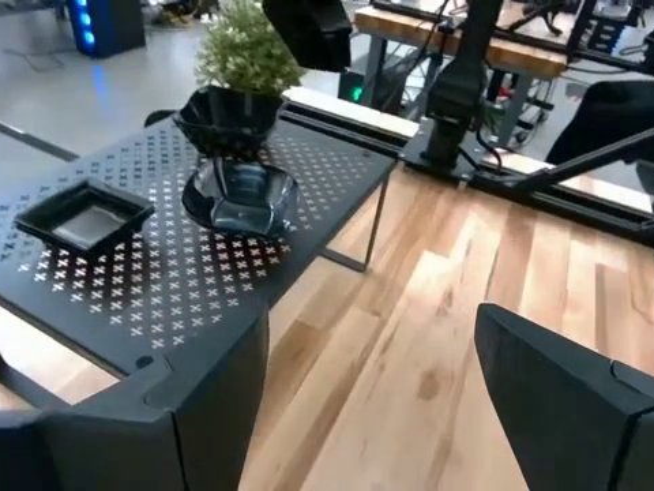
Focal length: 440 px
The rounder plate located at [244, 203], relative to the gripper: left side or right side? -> Left, as far as I can tell.
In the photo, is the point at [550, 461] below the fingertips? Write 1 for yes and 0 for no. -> 1.
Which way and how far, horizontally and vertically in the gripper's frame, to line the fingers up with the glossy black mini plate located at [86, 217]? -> The gripper should go 19.0 centimetres to the left and 3.0 centimetres down.
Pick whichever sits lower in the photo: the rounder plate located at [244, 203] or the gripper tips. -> In the photo, the gripper tips appear lower than the rounder plate located at [244, 203].
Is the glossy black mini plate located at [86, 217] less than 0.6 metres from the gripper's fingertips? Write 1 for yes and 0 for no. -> 1
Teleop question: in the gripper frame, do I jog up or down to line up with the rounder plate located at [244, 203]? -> For pointing at the rounder plate located at [244, 203], the required vertical shift in the tool frame is down.
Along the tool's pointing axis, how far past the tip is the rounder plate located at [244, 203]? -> Approximately 21.7 centimetres.
